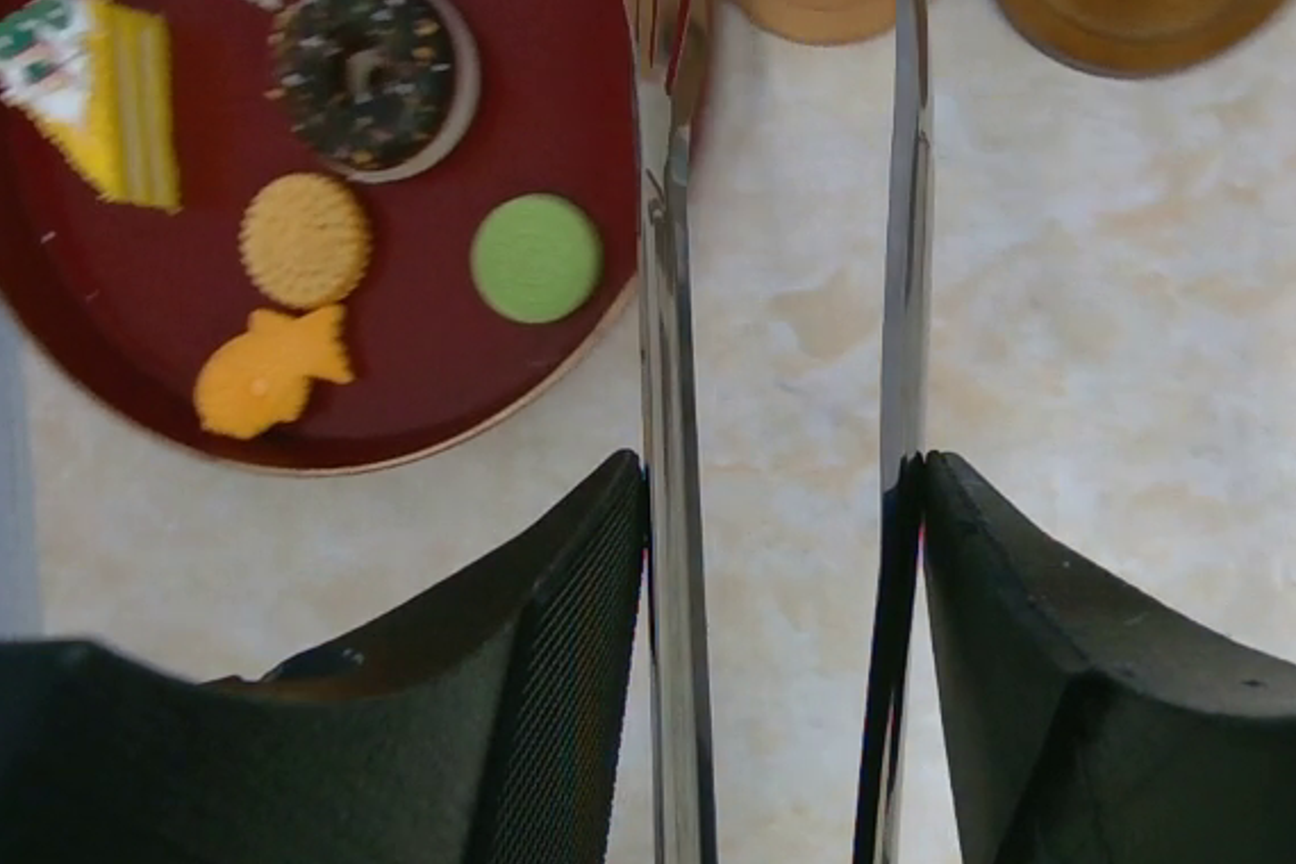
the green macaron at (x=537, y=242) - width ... 5 cm.
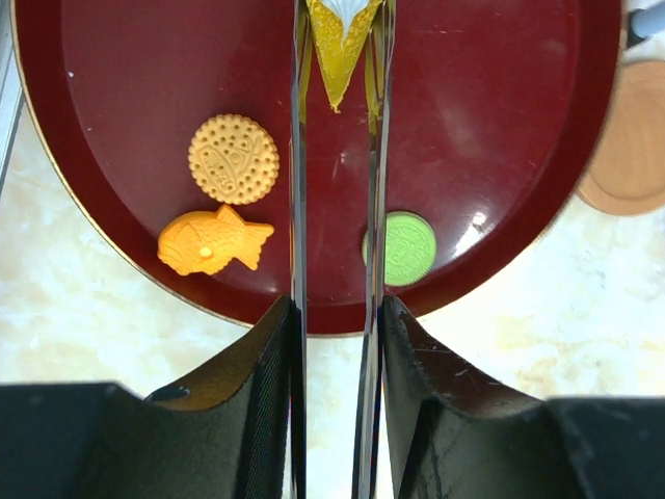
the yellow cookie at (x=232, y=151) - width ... 5 cm.
